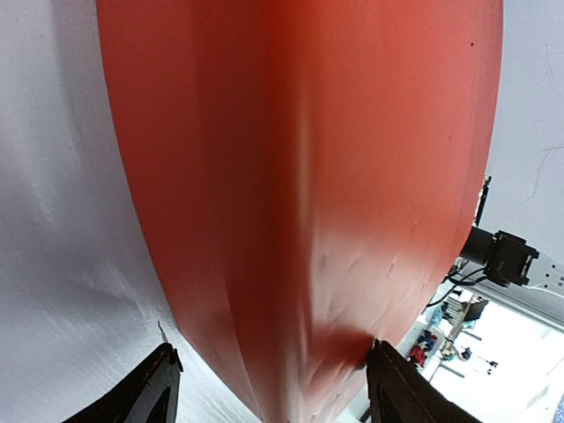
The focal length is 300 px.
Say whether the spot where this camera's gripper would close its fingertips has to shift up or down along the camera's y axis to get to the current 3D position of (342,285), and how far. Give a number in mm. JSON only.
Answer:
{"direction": "up", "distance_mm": 37}

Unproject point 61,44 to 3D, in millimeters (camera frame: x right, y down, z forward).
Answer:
(-50, -38, 51)

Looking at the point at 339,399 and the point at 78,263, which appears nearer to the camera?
the point at 78,263

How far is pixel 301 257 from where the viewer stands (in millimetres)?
47

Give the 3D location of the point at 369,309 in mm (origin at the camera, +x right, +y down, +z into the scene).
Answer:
(26, 28, 75)

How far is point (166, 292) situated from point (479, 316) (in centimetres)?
305.1

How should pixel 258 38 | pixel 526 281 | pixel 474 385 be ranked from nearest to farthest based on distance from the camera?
pixel 258 38
pixel 526 281
pixel 474 385

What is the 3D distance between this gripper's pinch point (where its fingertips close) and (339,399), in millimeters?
35

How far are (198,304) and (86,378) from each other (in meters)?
0.06

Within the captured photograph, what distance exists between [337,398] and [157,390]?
0.07m

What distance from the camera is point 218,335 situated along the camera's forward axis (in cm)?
7.6

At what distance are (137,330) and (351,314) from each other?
2.98 inches

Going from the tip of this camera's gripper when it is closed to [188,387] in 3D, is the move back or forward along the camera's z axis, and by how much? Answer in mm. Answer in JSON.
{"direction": "forward", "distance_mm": 33}

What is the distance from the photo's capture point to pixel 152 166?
62 mm

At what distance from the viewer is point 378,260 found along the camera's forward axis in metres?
0.07

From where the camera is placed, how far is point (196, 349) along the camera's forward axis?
0.344 ft

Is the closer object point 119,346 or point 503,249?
point 119,346

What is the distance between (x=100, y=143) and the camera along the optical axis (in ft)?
0.22

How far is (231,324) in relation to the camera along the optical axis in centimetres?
6.7

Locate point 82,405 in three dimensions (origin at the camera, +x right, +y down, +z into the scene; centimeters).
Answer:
(-7.6, 7.9, 8.4)

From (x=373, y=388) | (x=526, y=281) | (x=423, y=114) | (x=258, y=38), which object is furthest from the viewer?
(x=526, y=281)

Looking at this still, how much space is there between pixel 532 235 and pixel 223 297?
29.69 inches

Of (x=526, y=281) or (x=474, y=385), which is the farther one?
(x=474, y=385)

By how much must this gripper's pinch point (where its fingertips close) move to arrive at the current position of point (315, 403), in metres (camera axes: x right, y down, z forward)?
(0.014, 0.009, -0.013)

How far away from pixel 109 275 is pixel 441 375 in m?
4.32

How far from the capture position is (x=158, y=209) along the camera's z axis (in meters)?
0.07

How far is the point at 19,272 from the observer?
60mm
